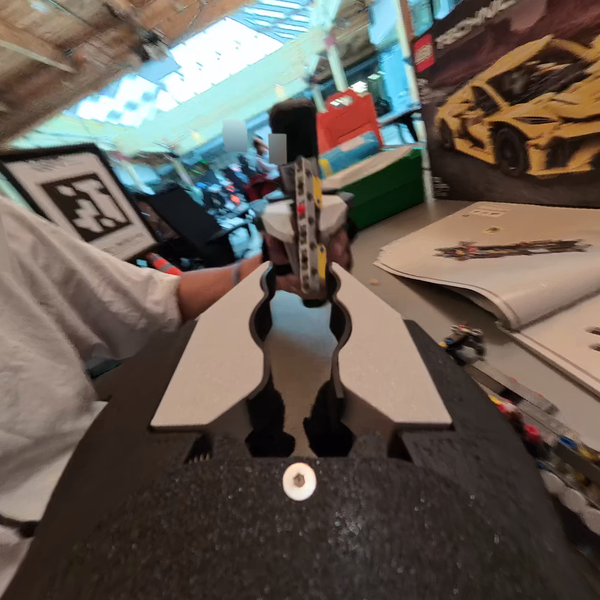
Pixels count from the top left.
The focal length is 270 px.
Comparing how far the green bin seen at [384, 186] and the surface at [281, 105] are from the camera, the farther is the green bin seen at [384, 186].
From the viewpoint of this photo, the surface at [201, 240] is 1405 mm away.
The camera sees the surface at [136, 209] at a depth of 782 mm.
